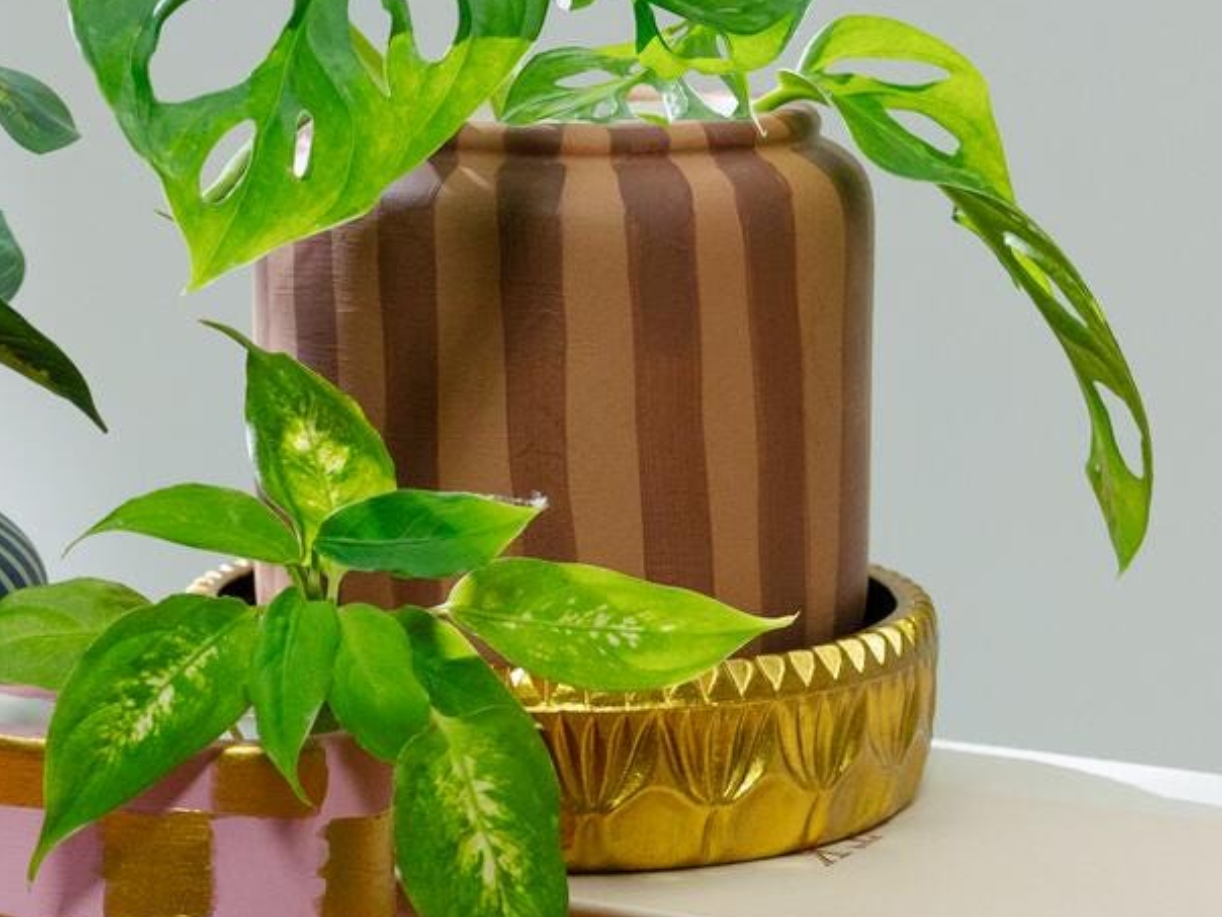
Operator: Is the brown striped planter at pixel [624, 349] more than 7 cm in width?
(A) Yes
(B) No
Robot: A
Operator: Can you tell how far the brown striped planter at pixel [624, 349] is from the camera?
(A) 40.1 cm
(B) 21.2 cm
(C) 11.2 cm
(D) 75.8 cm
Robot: D
